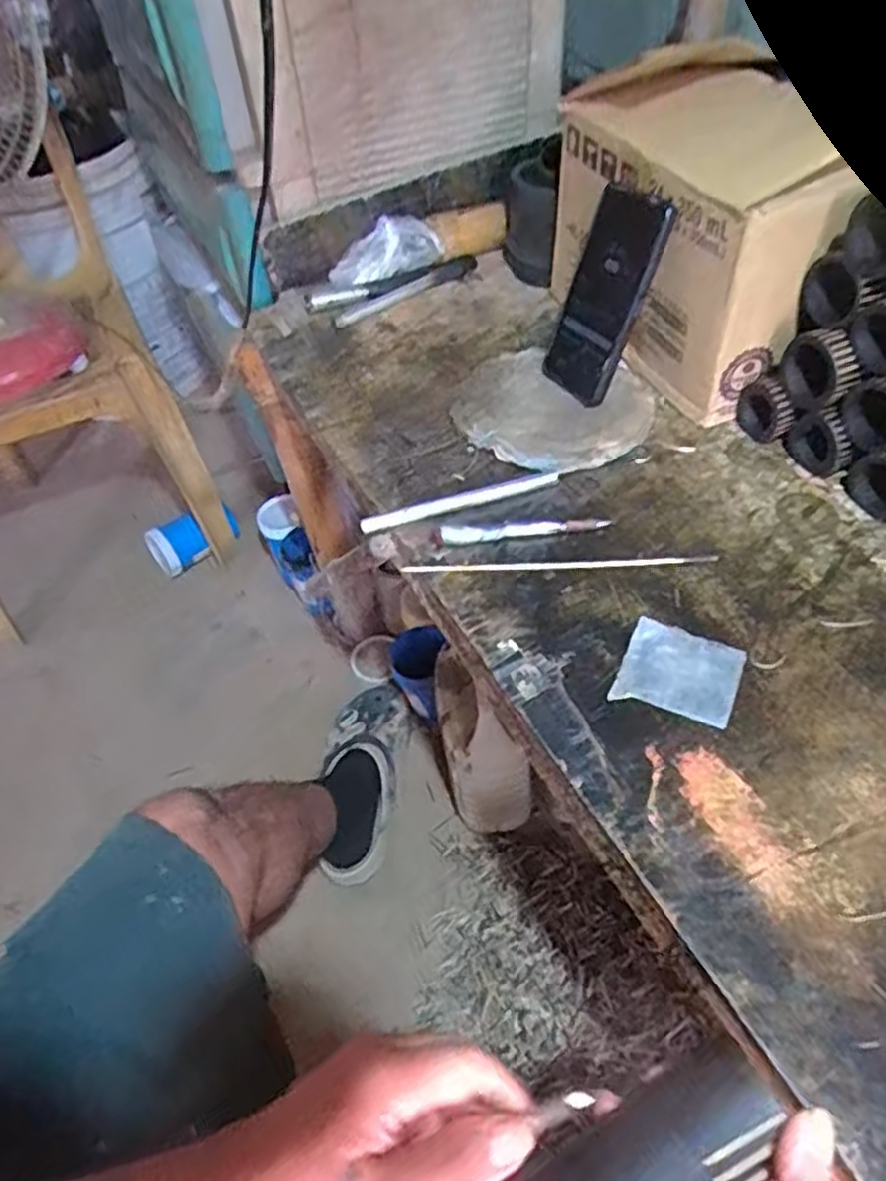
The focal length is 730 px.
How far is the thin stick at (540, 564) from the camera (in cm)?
53.6
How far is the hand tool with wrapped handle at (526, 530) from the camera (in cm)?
55.5
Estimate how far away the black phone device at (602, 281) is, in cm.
60.9
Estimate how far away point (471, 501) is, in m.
0.58
